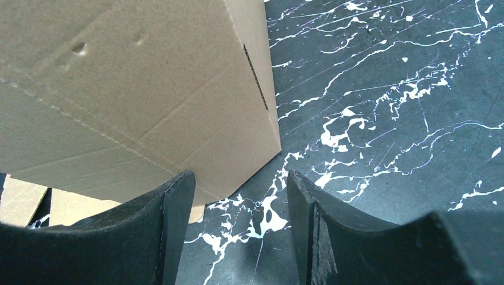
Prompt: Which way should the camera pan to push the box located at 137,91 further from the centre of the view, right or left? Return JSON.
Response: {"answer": "right"}

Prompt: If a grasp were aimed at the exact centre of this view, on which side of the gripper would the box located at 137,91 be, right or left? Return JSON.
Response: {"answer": "left"}

